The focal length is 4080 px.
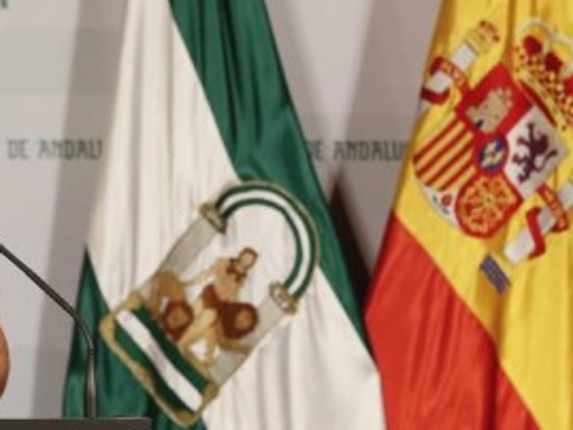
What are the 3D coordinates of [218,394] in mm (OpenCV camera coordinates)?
(-173, 458, 10384)

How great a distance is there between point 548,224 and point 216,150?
2.83 feet

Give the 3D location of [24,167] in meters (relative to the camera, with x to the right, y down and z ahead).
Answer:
(-0.70, -0.13, 10.90)

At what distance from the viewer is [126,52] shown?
1041 centimetres

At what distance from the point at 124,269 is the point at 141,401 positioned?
1.10 ft

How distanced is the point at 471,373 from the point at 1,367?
4688 millimetres

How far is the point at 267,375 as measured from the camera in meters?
10.4

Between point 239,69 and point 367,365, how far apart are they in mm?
826

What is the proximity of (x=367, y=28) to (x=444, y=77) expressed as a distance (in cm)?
68

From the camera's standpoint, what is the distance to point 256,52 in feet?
34.1

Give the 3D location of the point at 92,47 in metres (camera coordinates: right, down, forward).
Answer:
(-0.52, -0.45, 10.90)

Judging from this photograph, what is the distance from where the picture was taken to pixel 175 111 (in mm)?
10379

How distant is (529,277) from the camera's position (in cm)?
1034

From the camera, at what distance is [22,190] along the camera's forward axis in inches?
430

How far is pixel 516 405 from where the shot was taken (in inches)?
405

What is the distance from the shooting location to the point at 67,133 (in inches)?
429

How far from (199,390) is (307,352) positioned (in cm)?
29

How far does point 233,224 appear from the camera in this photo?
33.9ft
